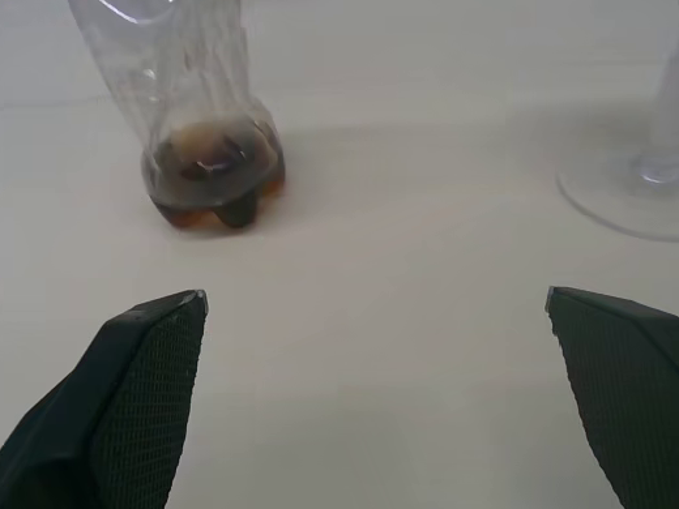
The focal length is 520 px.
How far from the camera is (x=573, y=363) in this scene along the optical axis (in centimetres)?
9.3

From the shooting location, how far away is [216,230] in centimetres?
22.6

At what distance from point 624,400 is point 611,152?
207 millimetres

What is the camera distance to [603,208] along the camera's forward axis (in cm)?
22.0

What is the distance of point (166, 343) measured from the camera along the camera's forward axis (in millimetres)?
80

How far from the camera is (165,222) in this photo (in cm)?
23.2

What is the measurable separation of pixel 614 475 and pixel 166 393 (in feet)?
0.23

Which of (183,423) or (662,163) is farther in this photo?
(662,163)

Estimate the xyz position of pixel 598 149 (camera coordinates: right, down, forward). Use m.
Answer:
(0.127, -0.052, 0.252)

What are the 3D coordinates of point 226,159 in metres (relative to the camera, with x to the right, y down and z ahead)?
(-0.046, -0.039, 0.210)

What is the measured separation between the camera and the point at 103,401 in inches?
2.42

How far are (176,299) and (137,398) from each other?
1.07 inches

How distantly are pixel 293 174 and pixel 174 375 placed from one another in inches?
7.11

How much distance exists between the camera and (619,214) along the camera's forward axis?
21.6cm

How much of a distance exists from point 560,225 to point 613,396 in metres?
0.15

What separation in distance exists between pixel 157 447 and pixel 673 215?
22.0cm

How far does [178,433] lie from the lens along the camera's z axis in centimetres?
8.4

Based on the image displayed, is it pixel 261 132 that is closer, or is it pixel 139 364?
pixel 139 364

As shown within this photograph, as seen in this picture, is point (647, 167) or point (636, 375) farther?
point (647, 167)

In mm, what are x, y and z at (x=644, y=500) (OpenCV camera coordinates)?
(43, 35, 71)

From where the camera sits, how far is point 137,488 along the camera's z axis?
6.7 cm
